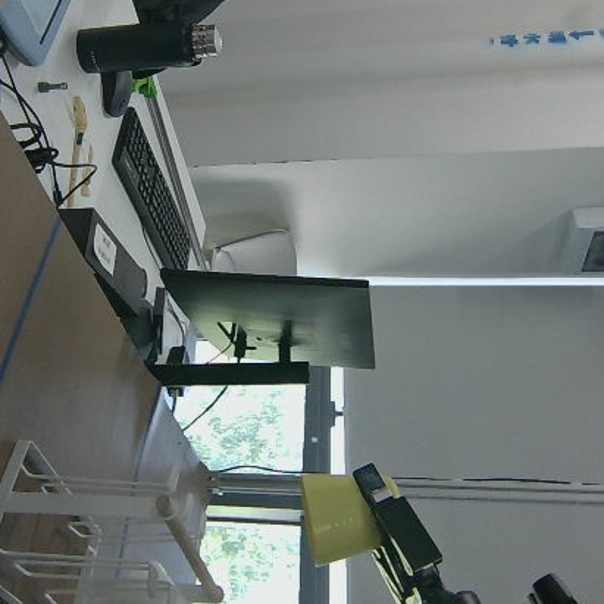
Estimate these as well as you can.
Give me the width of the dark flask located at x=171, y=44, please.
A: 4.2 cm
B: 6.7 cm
B

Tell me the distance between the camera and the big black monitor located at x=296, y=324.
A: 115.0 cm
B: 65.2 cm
A

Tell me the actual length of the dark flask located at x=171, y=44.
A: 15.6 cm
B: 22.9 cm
B

